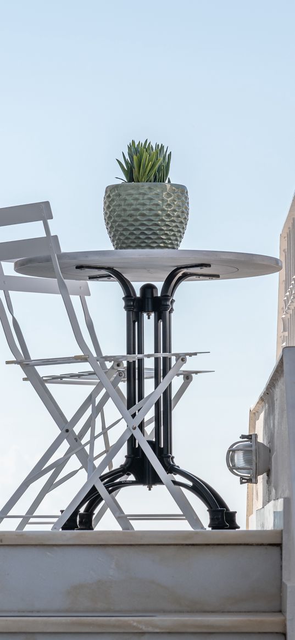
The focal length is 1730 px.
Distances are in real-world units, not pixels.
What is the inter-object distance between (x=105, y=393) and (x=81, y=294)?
0.85 metres

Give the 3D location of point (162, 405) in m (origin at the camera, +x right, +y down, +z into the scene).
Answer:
(0.06, 0.32, 6.53)

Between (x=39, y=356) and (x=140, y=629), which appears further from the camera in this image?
(x=39, y=356)

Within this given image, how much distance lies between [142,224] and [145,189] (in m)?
0.16

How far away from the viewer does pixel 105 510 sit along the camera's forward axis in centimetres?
707

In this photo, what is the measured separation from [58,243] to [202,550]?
1.53 m

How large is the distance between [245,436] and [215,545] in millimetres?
1601

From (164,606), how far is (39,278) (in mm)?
3227

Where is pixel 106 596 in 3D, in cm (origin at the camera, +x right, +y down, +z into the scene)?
(-11, 71, 445)

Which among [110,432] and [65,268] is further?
[110,432]

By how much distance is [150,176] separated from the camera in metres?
6.92

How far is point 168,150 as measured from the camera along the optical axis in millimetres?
7687

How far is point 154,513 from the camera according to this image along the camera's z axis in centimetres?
628

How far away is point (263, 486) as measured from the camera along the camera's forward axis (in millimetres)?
6398

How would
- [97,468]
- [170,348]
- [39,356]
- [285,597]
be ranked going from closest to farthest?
[285,597] → [97,468] → [170,348] → [39,356]

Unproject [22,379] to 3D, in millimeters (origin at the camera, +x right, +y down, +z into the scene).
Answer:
(-483, 229, 6680)

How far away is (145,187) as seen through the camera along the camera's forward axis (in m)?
6.73

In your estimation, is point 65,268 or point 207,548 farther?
point 65,268

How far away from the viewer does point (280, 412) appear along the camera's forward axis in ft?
16.1

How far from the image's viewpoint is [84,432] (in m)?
6.66

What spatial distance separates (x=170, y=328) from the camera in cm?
678

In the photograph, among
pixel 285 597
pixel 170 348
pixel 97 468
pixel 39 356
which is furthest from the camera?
pixel 39 356

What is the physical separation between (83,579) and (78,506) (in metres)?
1.36
